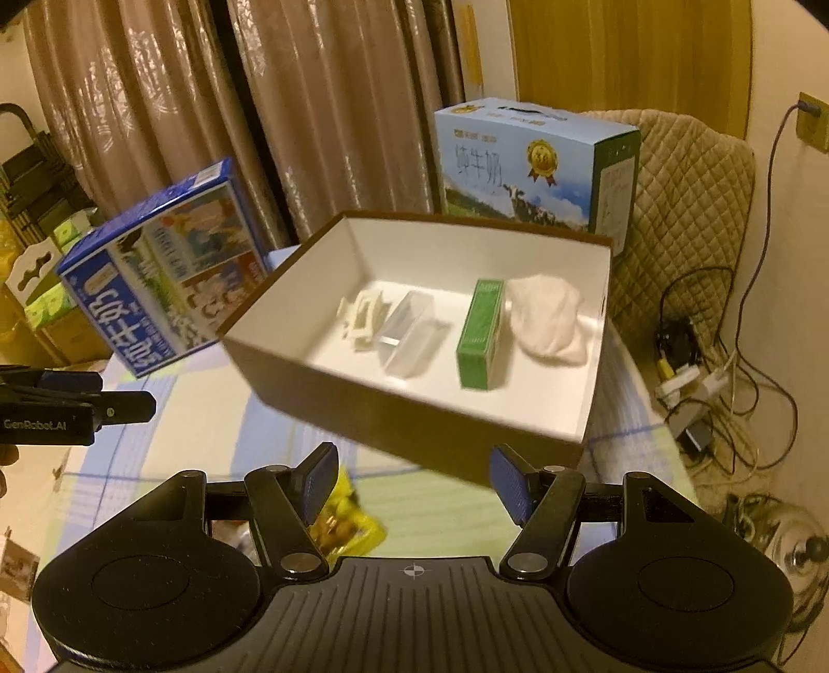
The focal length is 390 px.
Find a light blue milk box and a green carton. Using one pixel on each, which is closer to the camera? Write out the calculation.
Light blue milk box: at (528, 165), depth ≈ 42.7 cm
Green carton: at (482, 337), depth ≈ 37.1 cm
Depths: 37.1 < 42.7
Answer: green carton
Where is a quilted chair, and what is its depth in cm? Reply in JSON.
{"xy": [689, 207], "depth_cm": 55.1}
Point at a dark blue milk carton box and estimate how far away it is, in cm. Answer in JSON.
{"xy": [165, 279], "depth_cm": 42.6}
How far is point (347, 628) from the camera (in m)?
0.043
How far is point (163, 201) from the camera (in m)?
0.373
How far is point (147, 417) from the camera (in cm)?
19.3
